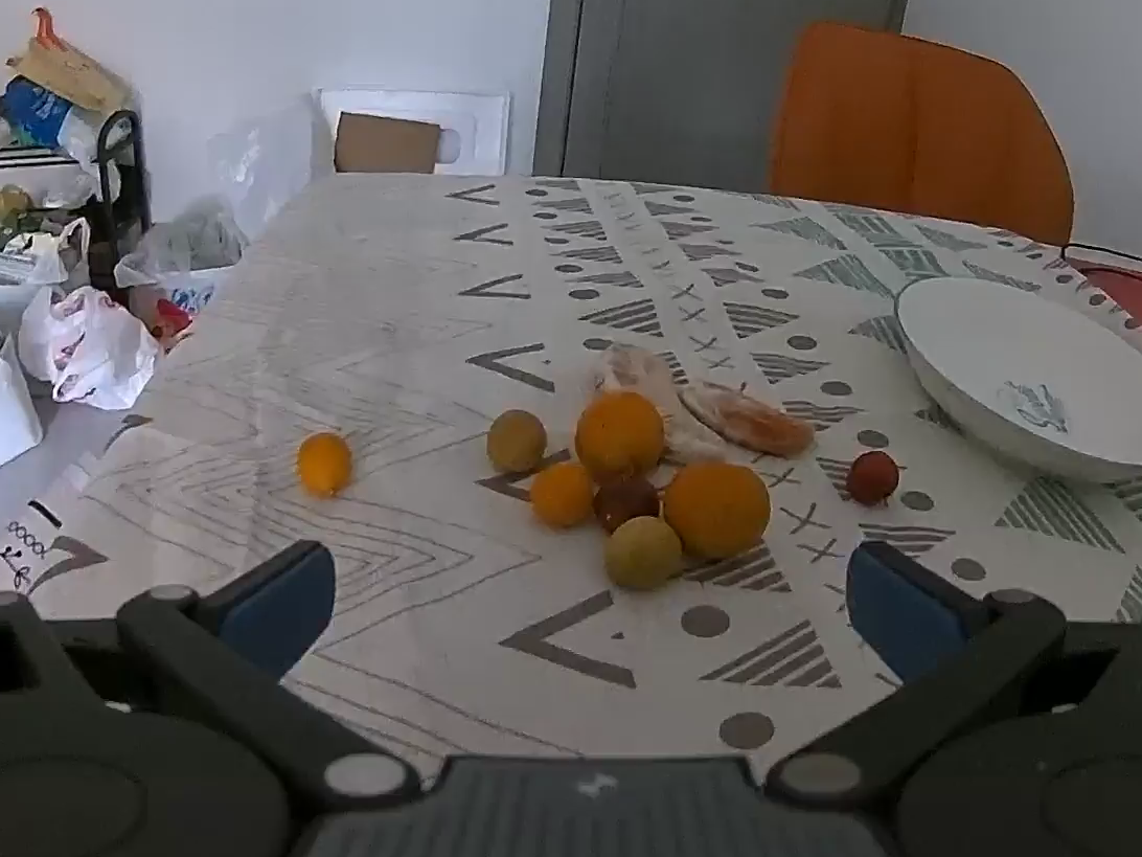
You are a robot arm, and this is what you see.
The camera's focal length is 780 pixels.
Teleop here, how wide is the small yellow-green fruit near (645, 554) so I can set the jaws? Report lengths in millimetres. 28mm
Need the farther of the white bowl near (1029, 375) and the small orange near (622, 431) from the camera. The white bowl
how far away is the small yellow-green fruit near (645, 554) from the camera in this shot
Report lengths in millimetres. 277mm
